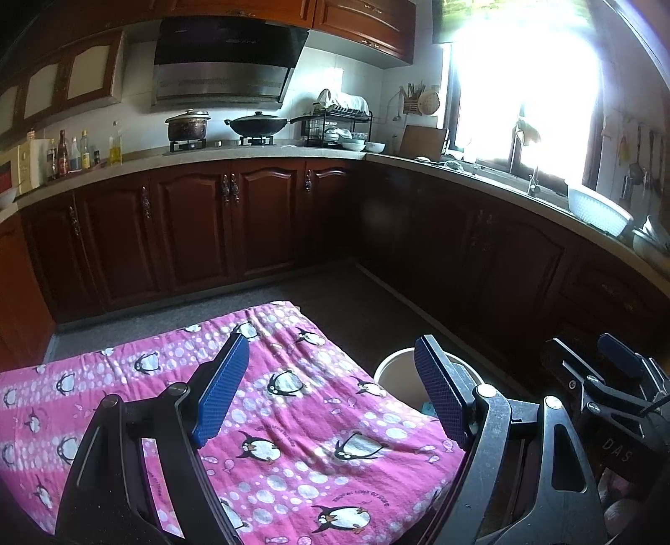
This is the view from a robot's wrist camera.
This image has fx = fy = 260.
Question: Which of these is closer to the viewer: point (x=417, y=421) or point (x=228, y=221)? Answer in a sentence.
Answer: Between point (x=417, y=421) and point (x=228, y=221), the lens is nearest to point (x=417, y=421).

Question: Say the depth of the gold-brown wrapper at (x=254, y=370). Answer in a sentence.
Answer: I don't see a gold-brown wrapper.

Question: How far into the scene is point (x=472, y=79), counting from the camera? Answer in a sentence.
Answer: Along the camera's viewing axis, point (x=472, y=79) is 126.7 cm out.

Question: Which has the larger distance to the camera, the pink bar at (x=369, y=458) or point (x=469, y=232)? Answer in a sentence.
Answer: I can't tell, because I don't see any pink bar.

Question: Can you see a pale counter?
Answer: yes

